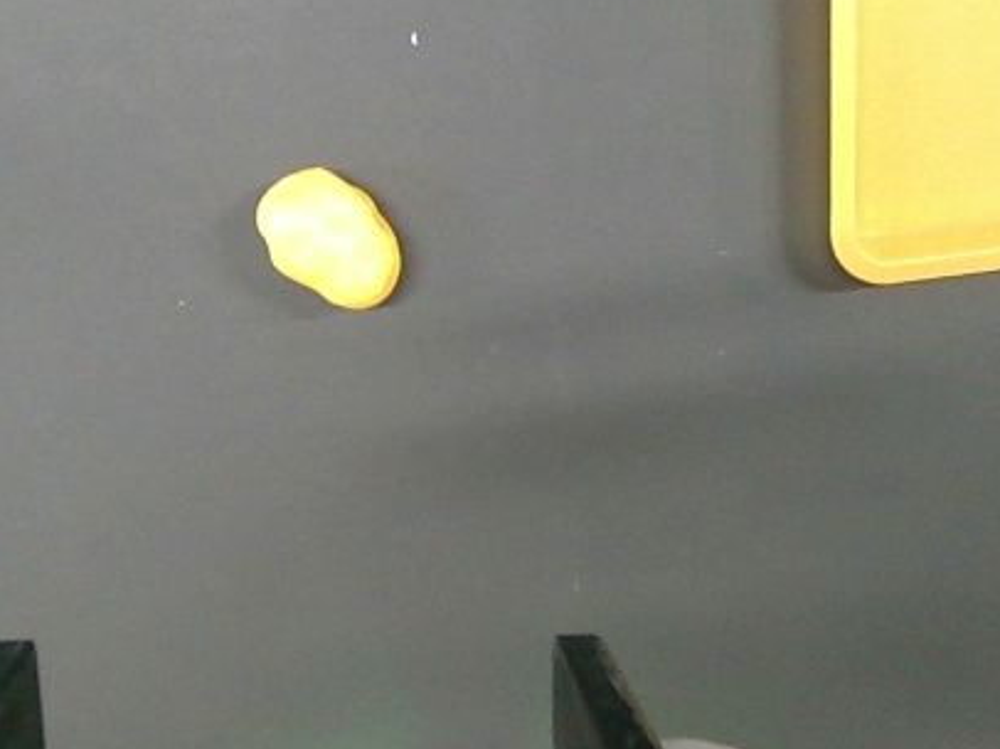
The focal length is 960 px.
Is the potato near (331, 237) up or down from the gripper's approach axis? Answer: up
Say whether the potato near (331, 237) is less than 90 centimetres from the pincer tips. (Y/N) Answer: Y
